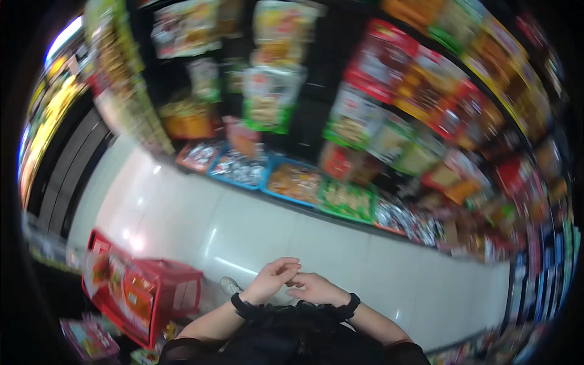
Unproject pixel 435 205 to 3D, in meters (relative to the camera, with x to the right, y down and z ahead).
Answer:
(0.907, 0.147, 1.031)

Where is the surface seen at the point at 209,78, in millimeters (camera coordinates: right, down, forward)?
(-374, -426, 591)

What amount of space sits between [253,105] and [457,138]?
0.818m

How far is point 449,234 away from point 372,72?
4.681ft

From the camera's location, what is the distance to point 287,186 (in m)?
1.192

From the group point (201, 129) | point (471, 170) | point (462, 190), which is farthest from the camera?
point (201, 129)

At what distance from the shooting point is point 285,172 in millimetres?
1222

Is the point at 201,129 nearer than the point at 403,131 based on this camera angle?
No

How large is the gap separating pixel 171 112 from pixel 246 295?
0.939 meters

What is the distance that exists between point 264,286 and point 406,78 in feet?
2.133

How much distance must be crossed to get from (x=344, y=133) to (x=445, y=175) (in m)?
0.576

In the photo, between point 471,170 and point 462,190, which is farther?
point 462,190

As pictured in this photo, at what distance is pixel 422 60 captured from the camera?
14.29 inches

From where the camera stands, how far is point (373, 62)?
0.434m

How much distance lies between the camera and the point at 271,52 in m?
0.457

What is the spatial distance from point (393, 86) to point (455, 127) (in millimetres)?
304

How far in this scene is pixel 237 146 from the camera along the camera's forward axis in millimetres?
931

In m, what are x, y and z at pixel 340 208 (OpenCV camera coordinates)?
(0.246, 0.159, 1.182)

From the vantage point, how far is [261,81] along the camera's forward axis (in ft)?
1.880

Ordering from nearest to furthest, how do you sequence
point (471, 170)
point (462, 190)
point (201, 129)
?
point (471, 170) < point (462, 190) < point (201, 129)

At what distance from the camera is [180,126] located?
868 mm

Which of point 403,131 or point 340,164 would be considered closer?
point 403,131

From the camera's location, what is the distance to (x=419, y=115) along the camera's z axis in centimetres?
51.2
